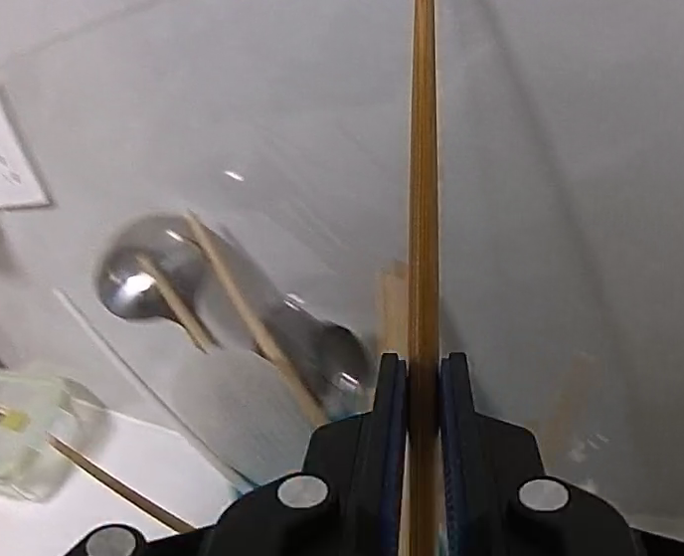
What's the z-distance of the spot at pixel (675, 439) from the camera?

272 mm.

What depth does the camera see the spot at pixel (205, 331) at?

283 mm.

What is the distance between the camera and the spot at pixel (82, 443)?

559 mm.

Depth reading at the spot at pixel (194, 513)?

452 mm.

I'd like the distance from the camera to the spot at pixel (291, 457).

277 mm.

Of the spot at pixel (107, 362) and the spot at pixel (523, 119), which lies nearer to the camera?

The spot at pixel (523, 119).

